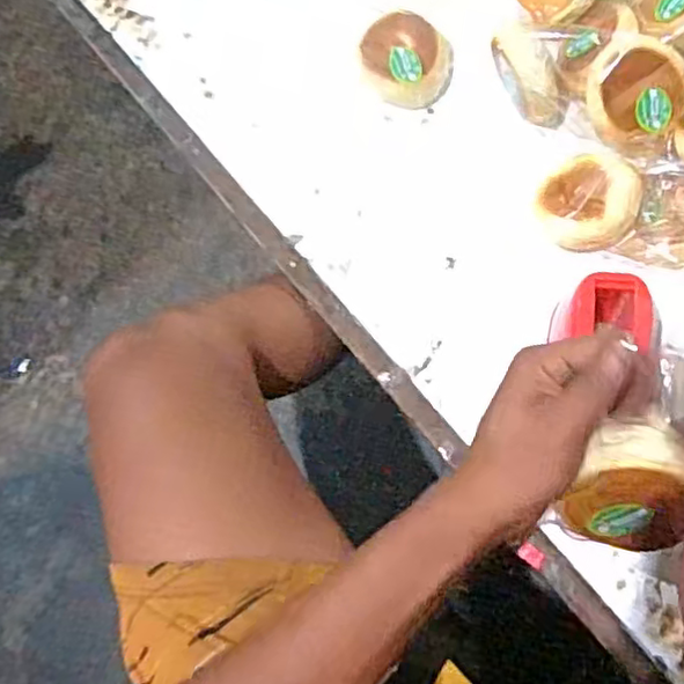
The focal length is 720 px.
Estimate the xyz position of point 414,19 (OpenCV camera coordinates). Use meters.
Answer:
(0.071, -0.312, 0.659)

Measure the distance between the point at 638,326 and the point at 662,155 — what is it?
16.8 centimetres

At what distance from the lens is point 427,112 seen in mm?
683

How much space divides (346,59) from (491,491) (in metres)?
0.505

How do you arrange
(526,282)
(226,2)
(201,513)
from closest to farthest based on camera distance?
1. (201,513)
2. (526,282)
3. (226,2)

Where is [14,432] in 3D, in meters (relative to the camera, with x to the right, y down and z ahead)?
(-0.382, 0.100, 0.987)

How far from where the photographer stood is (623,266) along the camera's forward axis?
605mm

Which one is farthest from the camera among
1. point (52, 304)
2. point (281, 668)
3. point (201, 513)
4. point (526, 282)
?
point (52, 304)

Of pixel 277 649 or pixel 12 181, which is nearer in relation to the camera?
pixel 277 649

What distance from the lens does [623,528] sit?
39.2 cm

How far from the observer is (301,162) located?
0.690 metres

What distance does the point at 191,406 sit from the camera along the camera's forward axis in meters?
0.556

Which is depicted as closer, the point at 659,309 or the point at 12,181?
the point at 659,309

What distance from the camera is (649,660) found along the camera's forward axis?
1.817 ft

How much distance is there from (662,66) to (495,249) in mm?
216

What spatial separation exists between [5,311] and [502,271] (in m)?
0.686

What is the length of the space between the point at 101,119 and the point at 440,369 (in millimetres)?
666

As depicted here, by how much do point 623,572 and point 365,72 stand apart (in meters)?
0.508

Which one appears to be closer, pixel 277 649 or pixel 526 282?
pixel 277 649

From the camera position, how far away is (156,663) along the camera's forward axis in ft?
1.689

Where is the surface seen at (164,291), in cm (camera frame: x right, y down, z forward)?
(-21.4, -7.1, 96.9)

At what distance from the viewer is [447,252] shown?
65.4 cm

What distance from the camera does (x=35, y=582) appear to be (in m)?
0.975
